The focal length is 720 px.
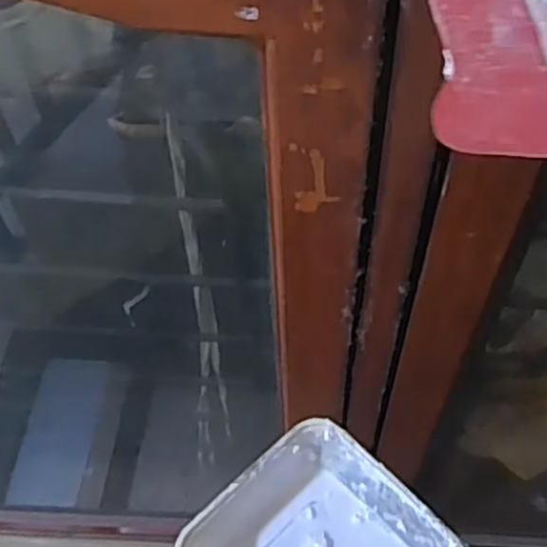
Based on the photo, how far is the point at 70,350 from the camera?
213.9 centimetres

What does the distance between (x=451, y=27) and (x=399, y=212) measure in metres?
0.207

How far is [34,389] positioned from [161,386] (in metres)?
0.348

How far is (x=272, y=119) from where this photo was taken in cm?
36.7

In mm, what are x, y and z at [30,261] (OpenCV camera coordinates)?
(-631, -34, 2002)

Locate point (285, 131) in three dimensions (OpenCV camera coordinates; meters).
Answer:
(0.007, -0.073, 0.368)

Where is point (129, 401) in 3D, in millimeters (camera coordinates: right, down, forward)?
(-411, 373, 2196)

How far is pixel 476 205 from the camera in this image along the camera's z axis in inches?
15.41

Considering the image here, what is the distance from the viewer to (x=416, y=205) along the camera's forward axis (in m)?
0.403

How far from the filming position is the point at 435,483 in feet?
3.514

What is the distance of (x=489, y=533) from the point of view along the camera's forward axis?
1.061 metres

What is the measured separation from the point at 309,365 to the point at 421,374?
0.093 metres

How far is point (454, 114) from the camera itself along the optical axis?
0.207 meters

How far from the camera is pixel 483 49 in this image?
208 mm

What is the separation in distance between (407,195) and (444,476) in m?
0.778

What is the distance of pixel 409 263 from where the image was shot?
1.495 feet
